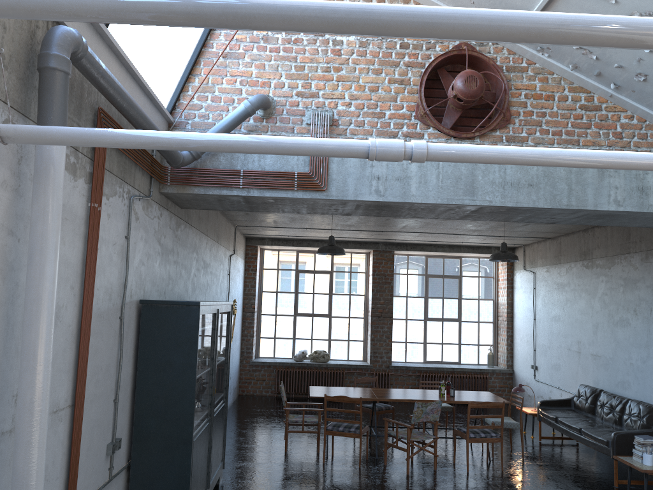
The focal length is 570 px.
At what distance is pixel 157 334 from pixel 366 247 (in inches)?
370

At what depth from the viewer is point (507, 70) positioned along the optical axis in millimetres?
6328

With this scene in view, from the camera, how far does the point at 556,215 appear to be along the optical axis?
657 centimetres

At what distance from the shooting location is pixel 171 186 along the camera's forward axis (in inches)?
235

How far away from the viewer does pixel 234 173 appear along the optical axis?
19.7 ft

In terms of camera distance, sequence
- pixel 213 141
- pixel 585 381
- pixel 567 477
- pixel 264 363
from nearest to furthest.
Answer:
pixel 213 141
pixel 567 477
pixel 585 381
pixel 264 363

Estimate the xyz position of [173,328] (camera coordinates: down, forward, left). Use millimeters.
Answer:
(786, 5297, 1431)

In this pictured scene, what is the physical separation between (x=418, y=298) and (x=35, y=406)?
1285 centimetres

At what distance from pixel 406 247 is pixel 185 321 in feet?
31.6

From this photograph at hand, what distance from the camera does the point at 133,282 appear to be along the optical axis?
522 cm

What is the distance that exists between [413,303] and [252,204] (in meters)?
9.33

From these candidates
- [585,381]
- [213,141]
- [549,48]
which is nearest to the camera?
[213,141]

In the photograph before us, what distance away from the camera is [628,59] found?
558cm

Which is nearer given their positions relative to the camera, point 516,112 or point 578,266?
point 516,112

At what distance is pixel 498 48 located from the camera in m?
6.35

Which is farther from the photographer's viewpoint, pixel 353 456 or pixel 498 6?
pixel 353 456

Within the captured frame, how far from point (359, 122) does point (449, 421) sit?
7618mm

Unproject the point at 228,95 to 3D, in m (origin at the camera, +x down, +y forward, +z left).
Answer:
(-1.64, 6.19, 1.07)

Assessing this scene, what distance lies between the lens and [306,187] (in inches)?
237

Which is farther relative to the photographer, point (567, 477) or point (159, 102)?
point (567, 477)

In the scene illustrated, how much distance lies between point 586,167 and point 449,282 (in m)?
12.5

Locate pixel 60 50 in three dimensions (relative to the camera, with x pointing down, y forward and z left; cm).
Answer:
(-106, 307, 144)

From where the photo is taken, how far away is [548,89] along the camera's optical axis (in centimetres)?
632
